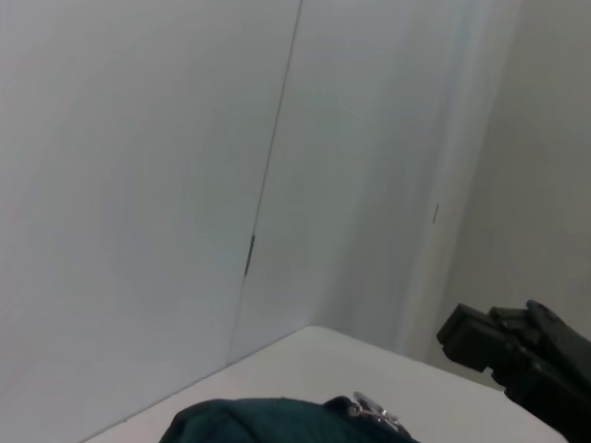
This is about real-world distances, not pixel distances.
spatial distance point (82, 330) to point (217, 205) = 16.4 centimetres.
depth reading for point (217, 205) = 55.7 centimetres.
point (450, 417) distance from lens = 70.0 centimetres.
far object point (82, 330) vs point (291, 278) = Point (291, 278).
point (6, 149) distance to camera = 34.8 centimetres.
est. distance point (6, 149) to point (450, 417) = 54.5 centimetres.
